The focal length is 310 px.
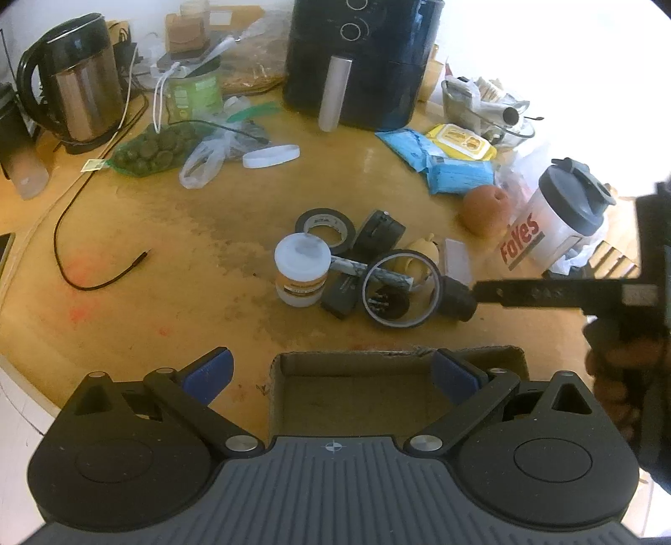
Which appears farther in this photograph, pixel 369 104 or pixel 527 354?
pixel 369 104

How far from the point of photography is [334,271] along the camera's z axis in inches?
14.26

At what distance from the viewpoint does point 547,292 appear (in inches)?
6.70

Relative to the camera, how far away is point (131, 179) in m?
0.394

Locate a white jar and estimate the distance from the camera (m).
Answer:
(302,275), 0.285 m

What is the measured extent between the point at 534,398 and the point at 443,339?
26.9 cm

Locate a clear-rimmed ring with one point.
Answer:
(401, 294)

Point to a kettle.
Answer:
(76, 84)

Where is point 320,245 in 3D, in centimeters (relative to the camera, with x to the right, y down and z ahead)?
(-1.2, -3.4, 30.5)

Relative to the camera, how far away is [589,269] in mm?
428

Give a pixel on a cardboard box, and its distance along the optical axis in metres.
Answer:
(399, 363), 0.264 metres

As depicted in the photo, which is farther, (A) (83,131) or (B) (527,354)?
(A) (83,131)

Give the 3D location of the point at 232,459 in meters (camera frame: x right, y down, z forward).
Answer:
(-0.021, 0.038, 0.055)

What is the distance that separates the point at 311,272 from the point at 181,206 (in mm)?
227

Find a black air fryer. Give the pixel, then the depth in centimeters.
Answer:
(357, 63), 41.3 centimeters

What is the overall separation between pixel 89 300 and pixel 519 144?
30.21 inches

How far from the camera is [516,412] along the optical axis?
0.082m

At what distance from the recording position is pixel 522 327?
36.3cm

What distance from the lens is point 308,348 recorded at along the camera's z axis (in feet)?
1.022

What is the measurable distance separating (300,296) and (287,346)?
5.3cm

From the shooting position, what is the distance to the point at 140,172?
15.33 inches

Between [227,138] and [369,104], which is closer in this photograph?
[227,138]

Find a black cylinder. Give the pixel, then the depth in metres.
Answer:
(457, 298), 0.326 metres
